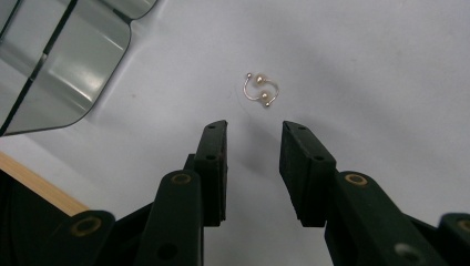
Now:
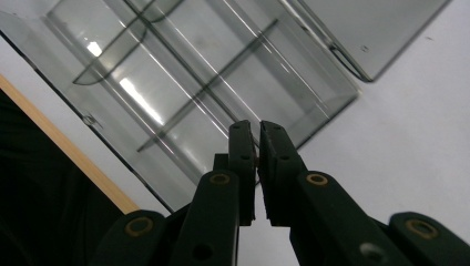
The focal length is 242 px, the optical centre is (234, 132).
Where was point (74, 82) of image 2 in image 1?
out of view
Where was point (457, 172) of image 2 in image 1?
out of view
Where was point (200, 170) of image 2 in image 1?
[63, 82]
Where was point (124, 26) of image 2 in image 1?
out of view
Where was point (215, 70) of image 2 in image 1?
out of view
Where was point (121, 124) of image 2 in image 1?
out of view
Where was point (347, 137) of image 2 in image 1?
out of view
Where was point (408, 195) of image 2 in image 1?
[367, 52]
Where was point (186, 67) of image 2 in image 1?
out of view
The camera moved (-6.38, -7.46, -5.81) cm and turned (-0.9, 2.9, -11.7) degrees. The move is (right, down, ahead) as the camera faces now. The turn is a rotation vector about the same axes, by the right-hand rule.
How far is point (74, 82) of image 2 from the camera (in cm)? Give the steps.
Same point in image 1: out of view, so can't triangulate
Depth ≈ 17.2 cm
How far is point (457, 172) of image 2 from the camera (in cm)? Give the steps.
Same point in image 1: out of view, so can't triangulate
Depth ≈ 17.5 cm
